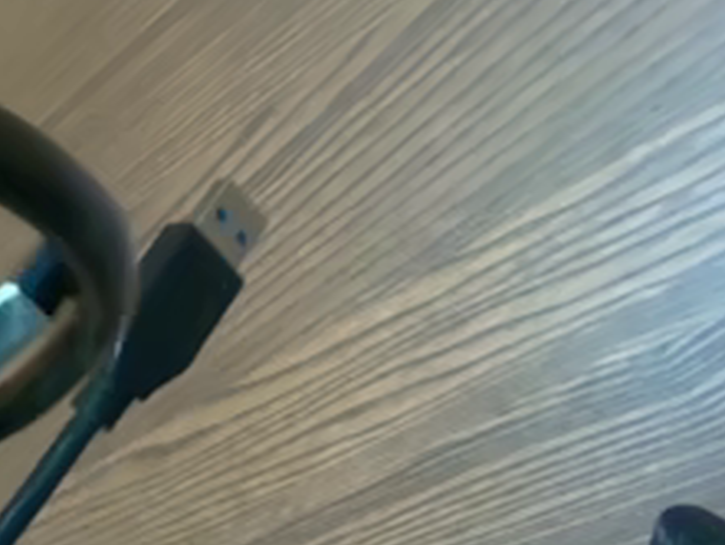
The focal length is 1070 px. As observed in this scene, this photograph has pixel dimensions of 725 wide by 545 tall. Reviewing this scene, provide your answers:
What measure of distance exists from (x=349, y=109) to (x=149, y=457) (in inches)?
8.46

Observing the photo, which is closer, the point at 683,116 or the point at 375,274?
the point at 683,116

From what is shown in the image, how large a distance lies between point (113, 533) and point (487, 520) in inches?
8.52

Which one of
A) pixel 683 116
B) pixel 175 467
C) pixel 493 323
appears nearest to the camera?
pixel 683 116

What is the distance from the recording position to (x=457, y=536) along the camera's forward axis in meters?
0.484

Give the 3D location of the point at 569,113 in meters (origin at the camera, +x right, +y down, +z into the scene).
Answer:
(0.085, -0.069, 0.475)

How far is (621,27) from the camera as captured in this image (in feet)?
1.532

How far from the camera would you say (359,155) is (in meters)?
0.527

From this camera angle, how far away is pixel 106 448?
0.592 m

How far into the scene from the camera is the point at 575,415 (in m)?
0.463

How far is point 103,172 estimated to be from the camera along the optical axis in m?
0.616

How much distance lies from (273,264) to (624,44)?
0.195 m

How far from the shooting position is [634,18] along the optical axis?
465 mm

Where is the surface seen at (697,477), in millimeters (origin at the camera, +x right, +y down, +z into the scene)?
(120, 74, 439)

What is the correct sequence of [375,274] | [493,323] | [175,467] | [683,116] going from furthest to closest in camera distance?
[175,467], [375,274], [493,323], [683,116]

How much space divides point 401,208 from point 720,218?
136 mm

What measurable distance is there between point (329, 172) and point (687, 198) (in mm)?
165

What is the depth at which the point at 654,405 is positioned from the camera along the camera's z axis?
448 mm

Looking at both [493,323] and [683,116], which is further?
[493,323]

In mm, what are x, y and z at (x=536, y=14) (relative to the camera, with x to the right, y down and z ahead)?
(74, -114, 487)

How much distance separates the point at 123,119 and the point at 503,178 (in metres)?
0.240

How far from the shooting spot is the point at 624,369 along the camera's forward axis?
17.89 inches

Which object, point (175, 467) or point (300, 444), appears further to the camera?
point (175, 467)
